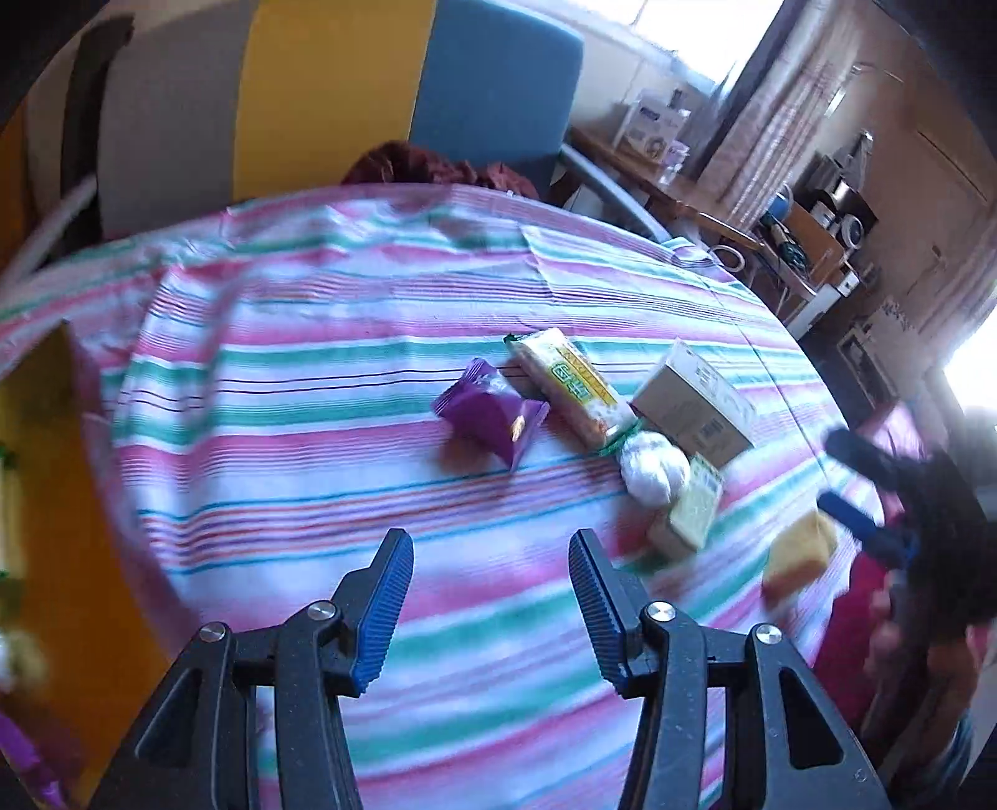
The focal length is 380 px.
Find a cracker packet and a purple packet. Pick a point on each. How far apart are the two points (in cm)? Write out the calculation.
Cracker packet: pixel (571, 387), depth ≈ 25.0 cm
Purple packet: pixel (493, 415), depth ≈ 20.8 cm
Offset across the image ≈ 5.6 cm
Depth offset = 25.0 - 20.8 = 4.2 cm
Total distance = √(offset across the image² + depth offset²) = √(5.6² + 4.2²) = 7.0 cm
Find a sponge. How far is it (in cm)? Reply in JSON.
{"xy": [801, 552], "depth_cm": 20.1}
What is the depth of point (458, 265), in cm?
31.5
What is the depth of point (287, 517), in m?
0.168
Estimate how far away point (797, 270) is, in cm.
119.4
